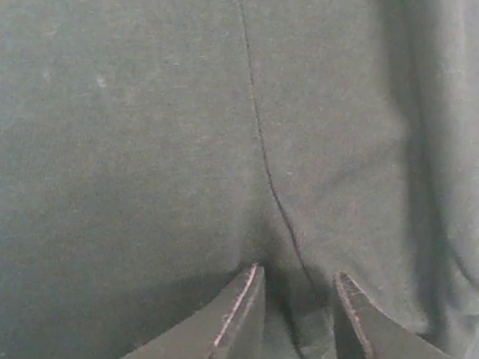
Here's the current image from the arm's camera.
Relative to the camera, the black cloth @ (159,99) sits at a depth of 12.0 cm.
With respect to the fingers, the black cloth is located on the left.
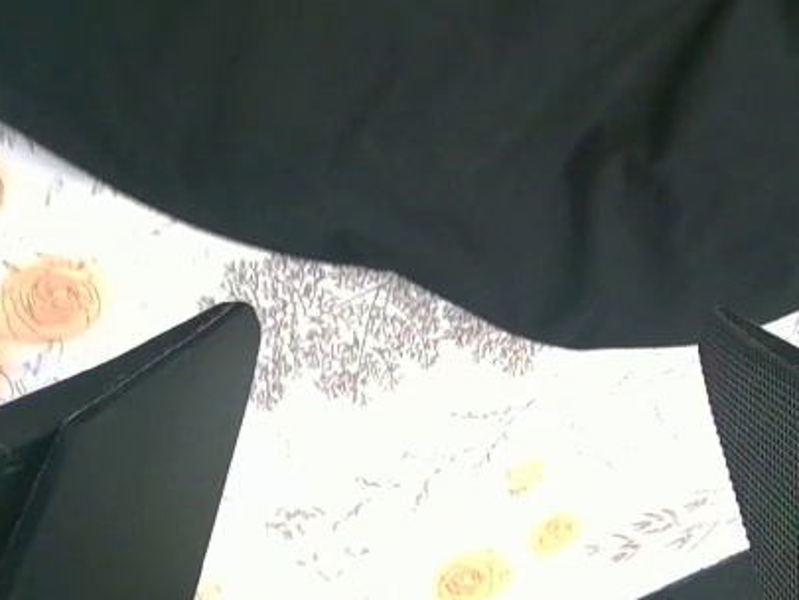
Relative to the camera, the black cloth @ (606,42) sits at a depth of 24.7 cm.
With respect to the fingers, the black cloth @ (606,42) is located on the right.
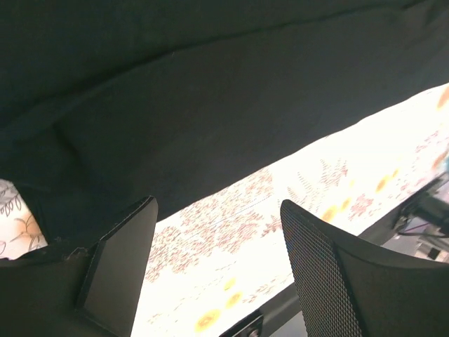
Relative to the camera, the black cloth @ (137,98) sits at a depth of 15.8 cm.
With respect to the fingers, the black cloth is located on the left.
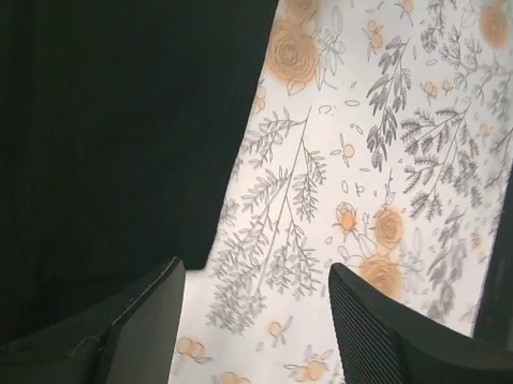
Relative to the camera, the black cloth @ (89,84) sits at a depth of 21.4 cm.
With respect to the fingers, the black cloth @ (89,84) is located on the left.
